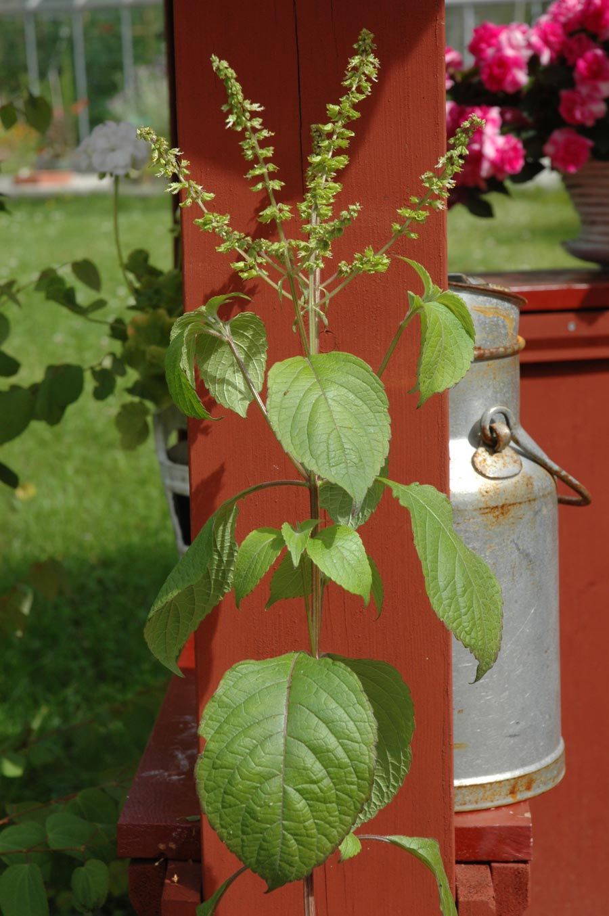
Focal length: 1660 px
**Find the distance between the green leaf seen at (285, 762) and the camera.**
3.7 feet.

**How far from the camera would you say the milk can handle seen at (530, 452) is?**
4.8 feet.

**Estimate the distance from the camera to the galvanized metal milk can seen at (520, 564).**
4.7 feet.

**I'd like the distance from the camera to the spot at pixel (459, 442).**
4.8 feet.

